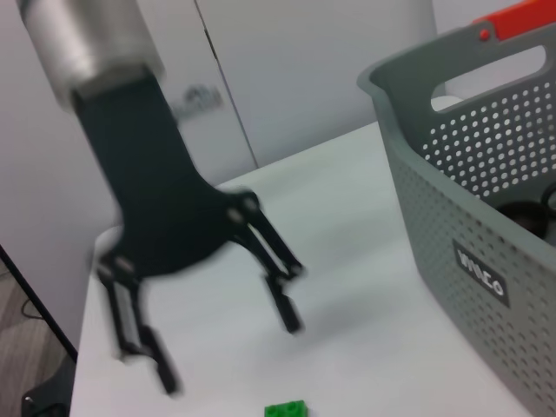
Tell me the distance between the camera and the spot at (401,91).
The z-distance from the camera to the spot at (401,91) is 437 mm.
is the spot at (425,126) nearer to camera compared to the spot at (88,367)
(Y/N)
Y
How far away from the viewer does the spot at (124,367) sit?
Relative to the camera, the spot at (124,367) sits at a depth of 510 mm.
